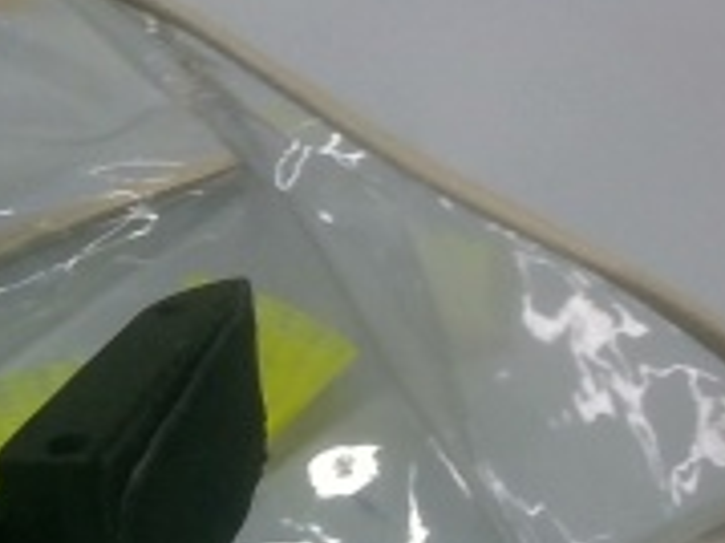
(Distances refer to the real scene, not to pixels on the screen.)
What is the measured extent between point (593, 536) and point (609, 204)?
6.09 inches

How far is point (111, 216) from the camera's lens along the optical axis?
362 millimetres

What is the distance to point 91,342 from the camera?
0.338 m

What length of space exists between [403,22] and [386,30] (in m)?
0.010

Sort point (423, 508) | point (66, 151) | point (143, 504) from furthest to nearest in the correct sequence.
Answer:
point (66, 151) → point (423, 508) → point (143, 504)

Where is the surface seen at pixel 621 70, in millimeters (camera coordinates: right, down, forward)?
(134, -103, 440)

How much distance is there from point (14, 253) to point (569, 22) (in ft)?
0.943

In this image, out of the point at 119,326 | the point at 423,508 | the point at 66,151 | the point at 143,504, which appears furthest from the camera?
the point at 66,151

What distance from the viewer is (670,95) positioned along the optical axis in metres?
0.437

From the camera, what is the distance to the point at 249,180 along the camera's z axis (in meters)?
0.381

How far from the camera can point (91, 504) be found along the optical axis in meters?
0.066

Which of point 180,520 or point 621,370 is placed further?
point 621,370

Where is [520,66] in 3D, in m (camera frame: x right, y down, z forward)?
(0.079, -0.102, 0.433)

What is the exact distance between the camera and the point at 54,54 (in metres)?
0.399

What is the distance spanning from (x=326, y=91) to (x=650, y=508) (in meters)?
0.231

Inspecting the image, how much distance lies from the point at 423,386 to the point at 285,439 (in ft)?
0.189

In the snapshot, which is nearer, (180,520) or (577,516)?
(180,520)

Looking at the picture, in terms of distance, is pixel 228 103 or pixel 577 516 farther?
pixel 228 103

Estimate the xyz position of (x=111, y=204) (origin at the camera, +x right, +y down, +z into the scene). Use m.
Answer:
(-0.098, -0.026, 0.364)

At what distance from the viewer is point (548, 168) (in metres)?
0.404

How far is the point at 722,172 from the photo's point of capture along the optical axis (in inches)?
16.40

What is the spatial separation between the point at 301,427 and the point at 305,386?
0.62 inches

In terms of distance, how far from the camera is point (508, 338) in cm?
35.9
